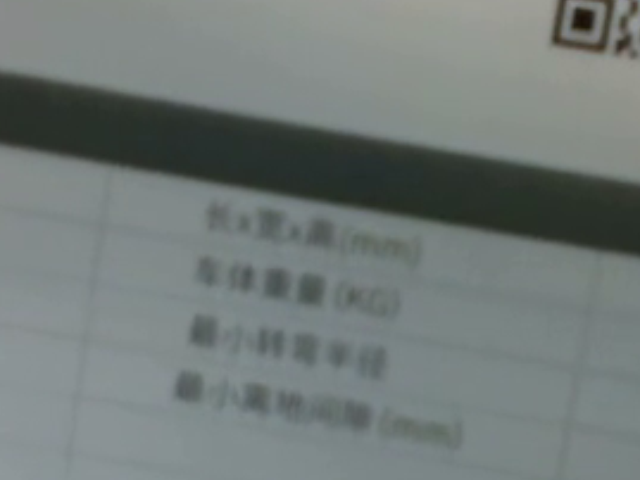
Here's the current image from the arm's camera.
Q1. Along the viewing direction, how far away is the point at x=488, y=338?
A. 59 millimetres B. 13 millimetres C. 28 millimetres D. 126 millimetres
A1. D

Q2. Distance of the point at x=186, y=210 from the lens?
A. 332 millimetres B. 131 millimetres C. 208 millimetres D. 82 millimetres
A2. B

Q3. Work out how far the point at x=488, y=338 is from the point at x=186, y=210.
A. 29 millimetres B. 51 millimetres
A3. A

